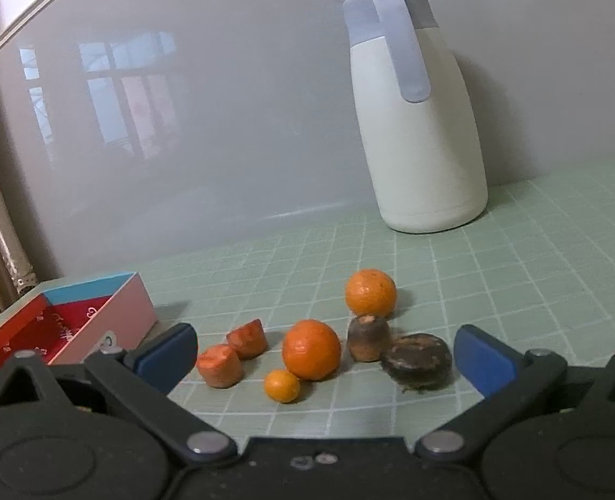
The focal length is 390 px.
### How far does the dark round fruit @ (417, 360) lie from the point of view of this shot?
19.9 centimeters

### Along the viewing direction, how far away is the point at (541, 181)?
43.3 centimeters

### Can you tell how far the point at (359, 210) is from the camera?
53.5 centimeters

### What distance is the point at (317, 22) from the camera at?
45.0 centimeters

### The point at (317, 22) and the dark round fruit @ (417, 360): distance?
43.2 centimeters

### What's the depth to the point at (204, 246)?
62.3 centimeters

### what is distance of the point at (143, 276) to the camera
55.1 centimeters

